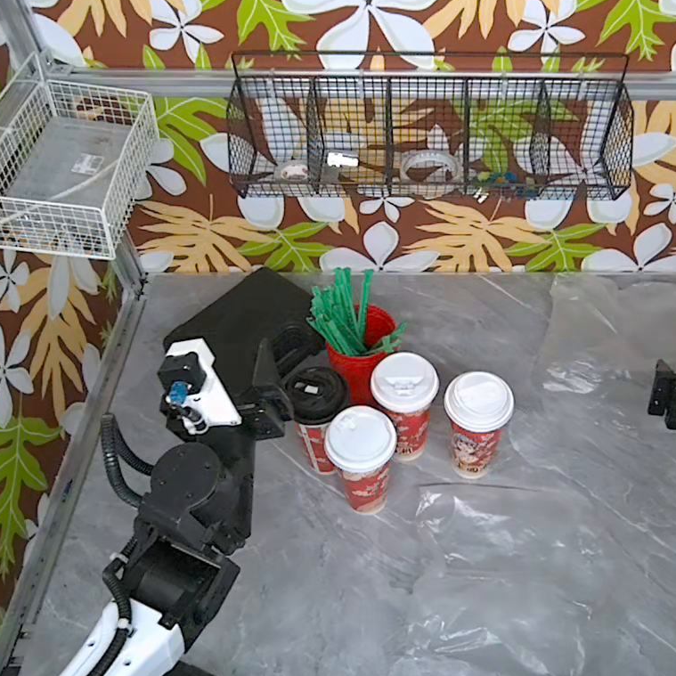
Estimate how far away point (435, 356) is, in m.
1.11
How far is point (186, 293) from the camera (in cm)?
121.3
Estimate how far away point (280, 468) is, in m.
0.98
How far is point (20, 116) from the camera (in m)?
0.85
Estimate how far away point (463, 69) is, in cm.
94.2
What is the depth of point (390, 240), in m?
1.21
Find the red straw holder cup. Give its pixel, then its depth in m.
(378, 321), 0.981 m
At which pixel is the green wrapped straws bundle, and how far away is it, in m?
(343, 321), 0.970 m
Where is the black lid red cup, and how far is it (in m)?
(312, 395), 0.849 m
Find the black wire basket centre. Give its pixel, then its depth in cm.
(478, 123), 97.4 cm
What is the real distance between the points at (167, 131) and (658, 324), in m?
0.86
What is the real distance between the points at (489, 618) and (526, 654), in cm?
7.7
